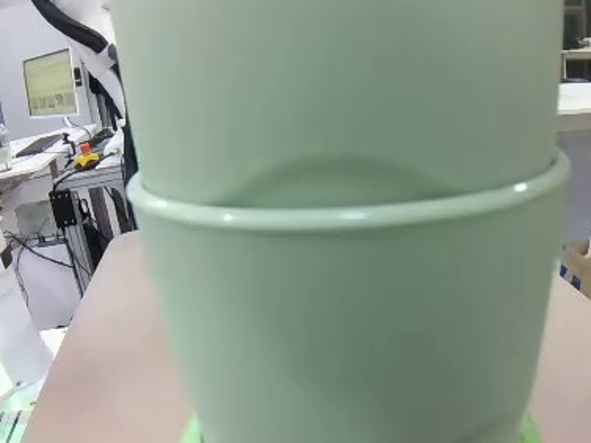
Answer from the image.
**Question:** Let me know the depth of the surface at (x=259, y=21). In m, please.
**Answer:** 0.06

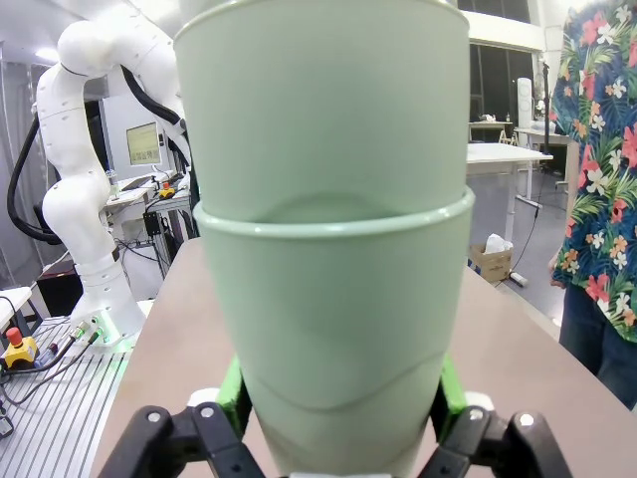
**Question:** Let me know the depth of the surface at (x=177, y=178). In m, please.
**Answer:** 2.77

